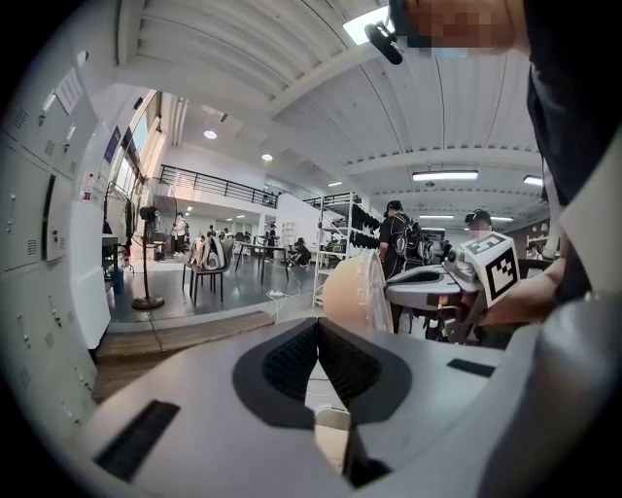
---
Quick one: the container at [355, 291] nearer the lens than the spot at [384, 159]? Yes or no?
yes
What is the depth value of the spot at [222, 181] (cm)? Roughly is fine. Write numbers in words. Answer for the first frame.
five hundred sixty-four centimetres
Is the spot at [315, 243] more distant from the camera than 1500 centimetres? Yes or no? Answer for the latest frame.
no
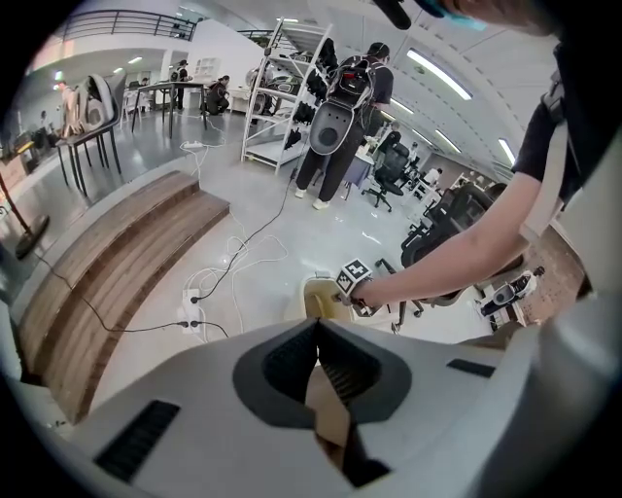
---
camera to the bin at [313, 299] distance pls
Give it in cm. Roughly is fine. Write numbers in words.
seventy-one centimetres
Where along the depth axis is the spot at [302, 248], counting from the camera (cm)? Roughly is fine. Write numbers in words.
one hundred twenty-one centimetres
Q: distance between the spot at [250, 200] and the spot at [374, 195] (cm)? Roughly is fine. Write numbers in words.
two hundred fifty-one centimetres
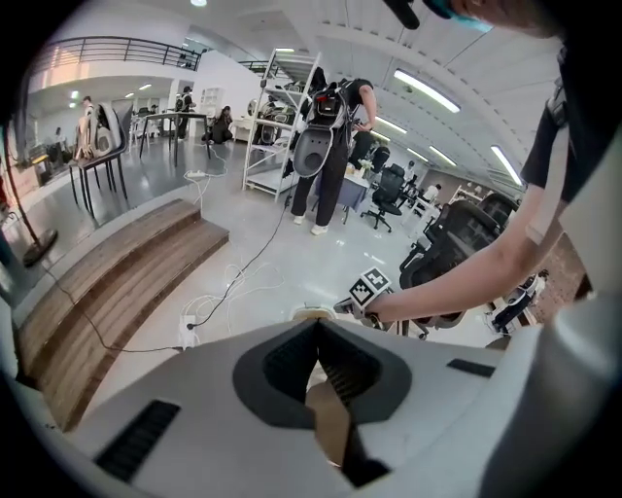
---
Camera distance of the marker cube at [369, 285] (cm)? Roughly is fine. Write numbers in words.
thirty-three centimetres
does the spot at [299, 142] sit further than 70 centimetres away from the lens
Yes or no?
yes
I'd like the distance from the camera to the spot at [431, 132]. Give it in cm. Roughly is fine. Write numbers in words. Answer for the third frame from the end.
one hundred forty-seven centimetres
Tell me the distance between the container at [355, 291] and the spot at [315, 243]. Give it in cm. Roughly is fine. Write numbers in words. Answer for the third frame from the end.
six hundred thirteen centimetres
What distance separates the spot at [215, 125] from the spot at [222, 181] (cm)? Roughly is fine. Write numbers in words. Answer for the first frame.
two hundred forty-one centimetres
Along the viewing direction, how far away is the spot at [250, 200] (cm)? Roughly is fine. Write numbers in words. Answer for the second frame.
one hundred thirty-five centimetres
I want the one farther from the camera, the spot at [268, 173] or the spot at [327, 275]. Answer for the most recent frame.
the spot at [268, 173]
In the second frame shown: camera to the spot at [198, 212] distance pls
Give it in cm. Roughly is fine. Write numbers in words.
ninety-one centimetres
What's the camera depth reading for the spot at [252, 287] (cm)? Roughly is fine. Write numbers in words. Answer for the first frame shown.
two hundred forty-one centimetres
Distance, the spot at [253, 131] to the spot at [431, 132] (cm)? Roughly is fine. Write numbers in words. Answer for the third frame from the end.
five hundred fifty-seven centimetres
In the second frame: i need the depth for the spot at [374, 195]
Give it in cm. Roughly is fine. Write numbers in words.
two hundred eighty-seven centimetres
